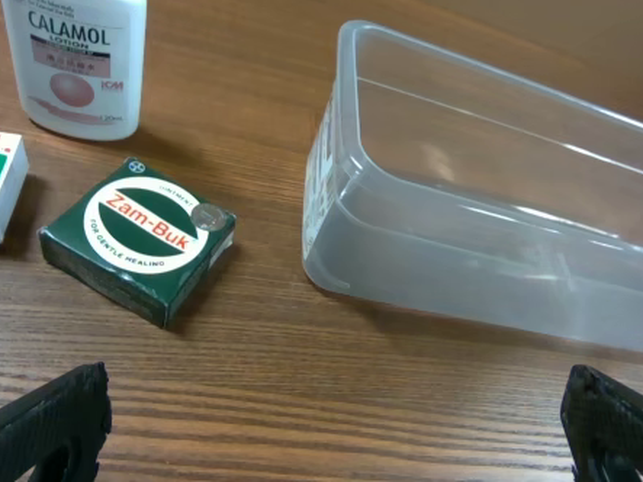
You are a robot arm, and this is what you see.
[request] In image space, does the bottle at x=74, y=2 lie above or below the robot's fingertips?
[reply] The bottle at x=74, y=2 appears above the robot's fingertips in the picture.
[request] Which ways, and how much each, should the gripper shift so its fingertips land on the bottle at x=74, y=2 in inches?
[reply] Should be 4.6 inches to the left, 2.7 inches up and 6.2 inches forward.
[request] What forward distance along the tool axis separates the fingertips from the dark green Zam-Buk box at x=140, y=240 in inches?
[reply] The dark green Zam-Buk box: 4.7 inches.
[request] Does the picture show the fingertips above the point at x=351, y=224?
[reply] No.
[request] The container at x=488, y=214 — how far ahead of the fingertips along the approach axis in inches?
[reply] About 4.5 inches along the axis.
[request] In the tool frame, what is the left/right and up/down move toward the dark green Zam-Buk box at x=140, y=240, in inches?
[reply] To center the dark green Zam-Buk box at x=140, y=240 on the tool axis, the gripper moves 3.6 inches to the left and 1.2 inches down.
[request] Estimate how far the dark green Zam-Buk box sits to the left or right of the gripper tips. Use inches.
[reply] Probably 3.6 inches to the left.
